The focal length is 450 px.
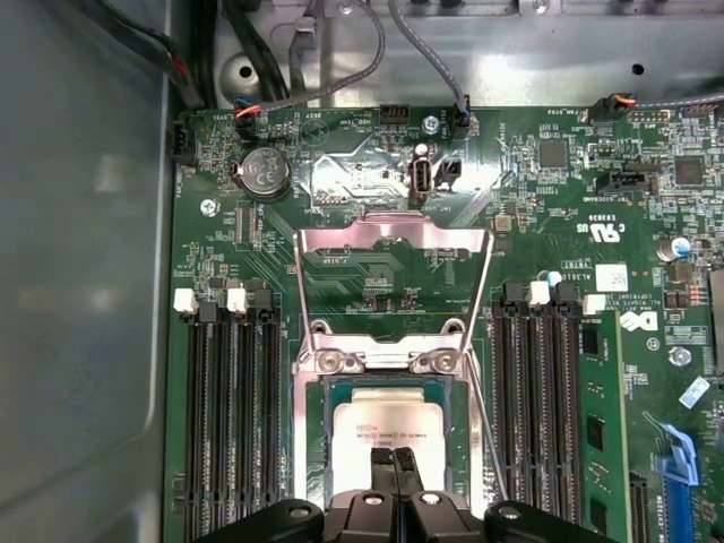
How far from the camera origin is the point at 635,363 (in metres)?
0.184

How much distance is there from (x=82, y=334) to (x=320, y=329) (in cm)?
8.6

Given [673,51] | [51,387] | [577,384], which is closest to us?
[51,387]

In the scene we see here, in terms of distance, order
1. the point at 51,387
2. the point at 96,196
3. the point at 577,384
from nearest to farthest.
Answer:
the point at 51,387 < the point at 96,196 < the point at 577,384

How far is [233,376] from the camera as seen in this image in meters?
0.183

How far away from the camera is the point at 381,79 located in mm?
211

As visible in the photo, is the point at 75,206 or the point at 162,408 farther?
the point at 162,408

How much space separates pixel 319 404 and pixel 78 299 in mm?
96

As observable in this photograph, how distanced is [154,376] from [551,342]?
0.161m

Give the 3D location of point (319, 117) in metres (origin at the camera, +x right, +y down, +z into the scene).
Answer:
(-0.018, -0.070, 0.196)

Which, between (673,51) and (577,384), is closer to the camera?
(577,384)

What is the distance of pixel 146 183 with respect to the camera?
17.5 cm

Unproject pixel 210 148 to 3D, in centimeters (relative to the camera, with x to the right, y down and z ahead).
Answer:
(-6.5, -5.6, 19.5)

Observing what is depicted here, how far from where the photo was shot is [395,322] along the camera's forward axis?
187 mm

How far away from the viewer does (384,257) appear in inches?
7.47

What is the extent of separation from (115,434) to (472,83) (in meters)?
0.208

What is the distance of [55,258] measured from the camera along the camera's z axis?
123mm

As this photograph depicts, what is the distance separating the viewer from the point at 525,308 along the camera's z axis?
0.590 ft

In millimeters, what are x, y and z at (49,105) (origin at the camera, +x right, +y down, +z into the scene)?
(-84, -47, 120)

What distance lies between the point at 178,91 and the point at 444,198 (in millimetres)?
125

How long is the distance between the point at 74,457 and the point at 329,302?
101mm

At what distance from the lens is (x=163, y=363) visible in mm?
184

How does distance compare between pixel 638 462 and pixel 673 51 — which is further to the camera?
pixel 673 51
